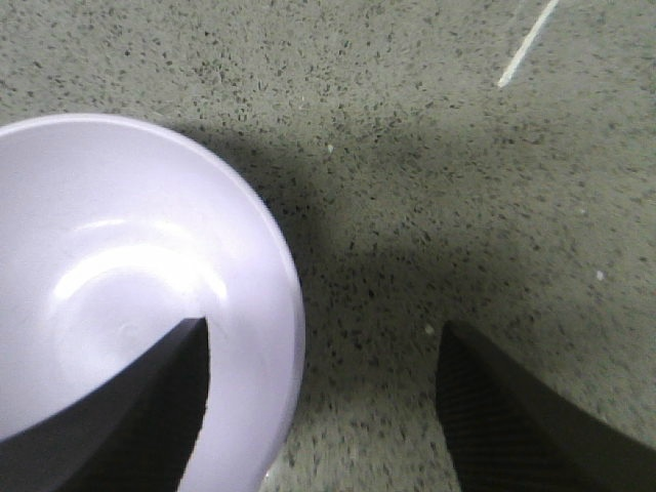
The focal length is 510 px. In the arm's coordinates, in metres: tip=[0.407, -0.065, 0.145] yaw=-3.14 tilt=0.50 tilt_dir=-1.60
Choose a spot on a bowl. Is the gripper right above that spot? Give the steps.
Bowl: pixel (133, 235)
Where the gripper would land: (320, 330)
Gap right in the image ≈ -0.072 m
Gap up in the image ≈ 0.035 m
Image right, in the arm's axes = (cos(yaw), sin(yaw)) = (cos(-3.14), sin(-3.14)) = (-1.000, -0.002)
Image up, in the arm's axes = (-sin(yaw), cos(yaw)) = (0.002, -1.000)
Move = gap right × image right + gap up × image up = -0.072 × (-1.000, -0.002) + 0.035 × (0.002, -1.000) = (0.072, -0.035) m
Goal = tip + move = (0.407, -0.065) + (0.072, -0.035) = (0.479, -0.100) m
Distance to move = √(0.072² + (-0.035)²) = 0.080 m
Lined up (within 0.02 m)? 0.080 ≥ 0.02, so no
